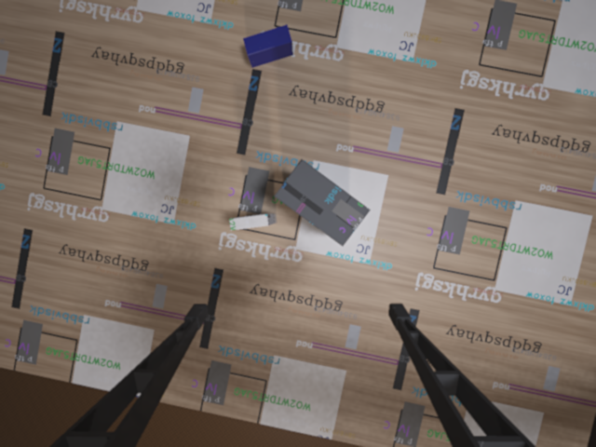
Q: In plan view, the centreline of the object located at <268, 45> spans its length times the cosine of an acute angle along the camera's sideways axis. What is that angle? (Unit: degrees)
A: 16°
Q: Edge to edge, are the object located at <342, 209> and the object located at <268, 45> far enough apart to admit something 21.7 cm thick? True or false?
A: false
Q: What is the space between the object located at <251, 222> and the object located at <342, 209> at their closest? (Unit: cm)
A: 1.9 cm
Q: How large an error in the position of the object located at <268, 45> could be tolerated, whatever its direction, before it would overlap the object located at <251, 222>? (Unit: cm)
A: 19.3 cm
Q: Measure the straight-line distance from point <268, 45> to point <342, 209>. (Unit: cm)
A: 23.0 cm
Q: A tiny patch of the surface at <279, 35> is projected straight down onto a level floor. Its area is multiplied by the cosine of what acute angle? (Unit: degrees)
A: 0°
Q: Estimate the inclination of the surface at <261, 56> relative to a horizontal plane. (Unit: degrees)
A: 89°
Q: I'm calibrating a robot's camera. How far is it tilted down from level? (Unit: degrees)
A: 87°
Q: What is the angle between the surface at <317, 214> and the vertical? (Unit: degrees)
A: 90°
